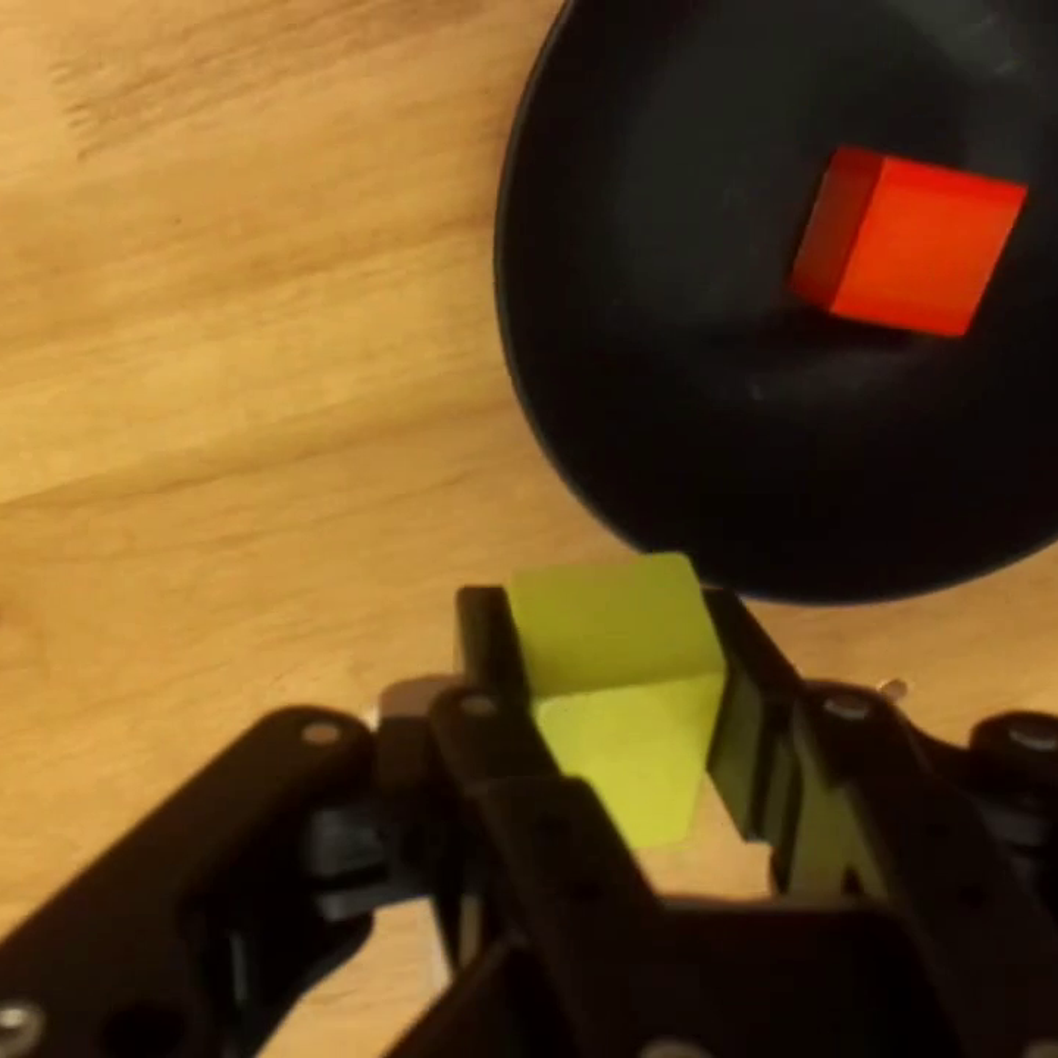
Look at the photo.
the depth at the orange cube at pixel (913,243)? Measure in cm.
Its depth is about 25 centimetres.

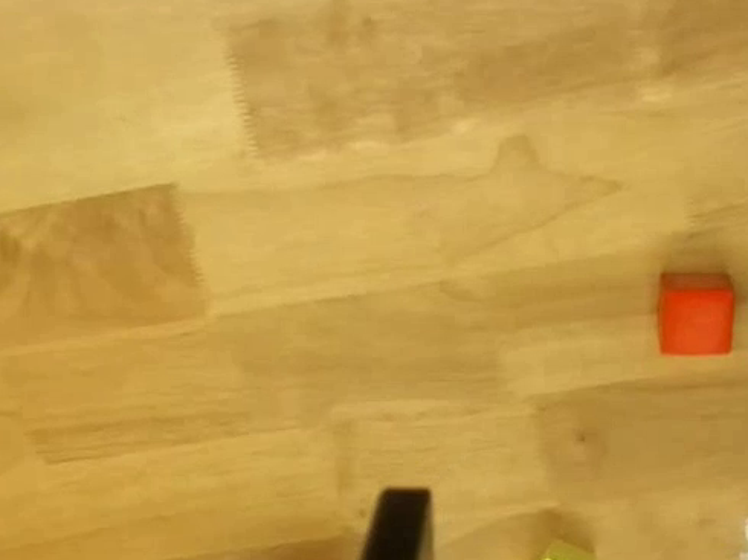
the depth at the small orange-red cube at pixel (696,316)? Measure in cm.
Its depth is about 58 centimetres.

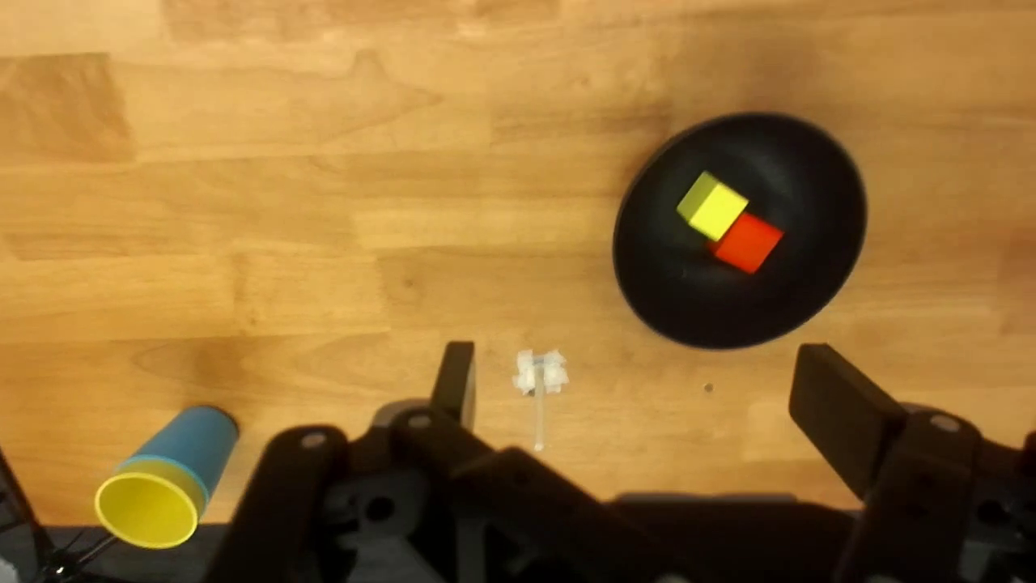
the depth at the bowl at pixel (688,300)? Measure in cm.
Its depth is about 47 centimetres.

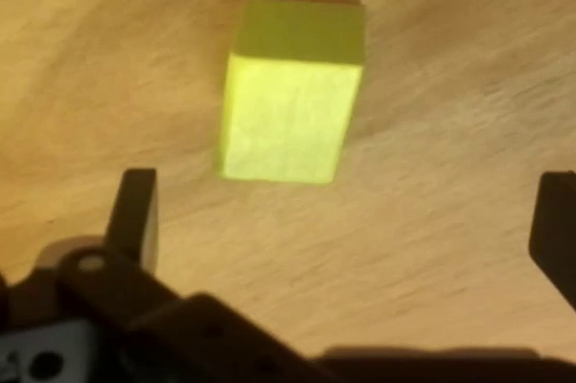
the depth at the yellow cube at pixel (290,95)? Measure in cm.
Its depth is about 15 centimetres.

